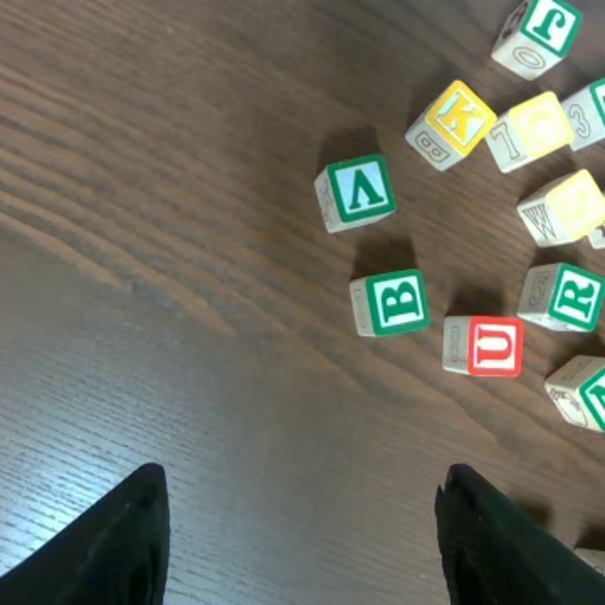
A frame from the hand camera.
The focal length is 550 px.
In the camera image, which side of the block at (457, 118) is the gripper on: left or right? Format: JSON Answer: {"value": "left"}
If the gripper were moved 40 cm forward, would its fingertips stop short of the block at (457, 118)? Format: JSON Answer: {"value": false}
